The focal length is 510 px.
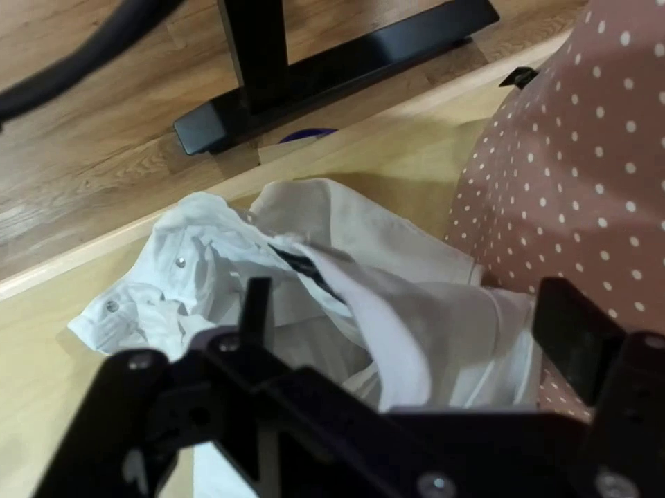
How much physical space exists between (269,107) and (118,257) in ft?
1.66

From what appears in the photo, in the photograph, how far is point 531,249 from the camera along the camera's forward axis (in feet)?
0.95

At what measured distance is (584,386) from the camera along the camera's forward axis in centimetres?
13.7

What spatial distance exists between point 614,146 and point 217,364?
182 mm

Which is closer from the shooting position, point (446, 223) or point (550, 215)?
point (550, 215)

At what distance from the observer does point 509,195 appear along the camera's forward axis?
1.009ft

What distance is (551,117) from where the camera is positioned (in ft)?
0.81

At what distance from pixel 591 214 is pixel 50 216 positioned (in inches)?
36.33

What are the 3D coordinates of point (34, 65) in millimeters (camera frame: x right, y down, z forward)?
(-593, -367, 994)

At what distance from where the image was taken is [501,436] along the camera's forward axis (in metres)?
0.09

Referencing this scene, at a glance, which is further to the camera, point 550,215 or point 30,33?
point 30,33

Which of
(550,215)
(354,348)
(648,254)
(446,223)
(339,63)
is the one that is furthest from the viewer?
(339,63)

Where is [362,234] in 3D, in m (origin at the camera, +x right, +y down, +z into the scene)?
(0.022, -0.011, 0.379)

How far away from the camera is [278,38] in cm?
74.0

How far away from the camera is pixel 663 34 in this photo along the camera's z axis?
6.76 inches

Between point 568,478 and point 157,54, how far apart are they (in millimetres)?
1091

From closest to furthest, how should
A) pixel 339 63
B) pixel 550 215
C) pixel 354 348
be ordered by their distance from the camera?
pixel 550 215 → pixel 354 348 → pixel 339 63

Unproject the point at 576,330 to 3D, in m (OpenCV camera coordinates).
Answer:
(0.067, 0.022, 0.142)

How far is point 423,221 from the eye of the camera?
1.593 ft

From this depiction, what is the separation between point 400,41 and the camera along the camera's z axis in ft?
3.08

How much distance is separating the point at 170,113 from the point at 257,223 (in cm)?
63.4

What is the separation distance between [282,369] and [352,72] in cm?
88.2

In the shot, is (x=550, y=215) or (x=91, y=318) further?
(x=91, y=318)
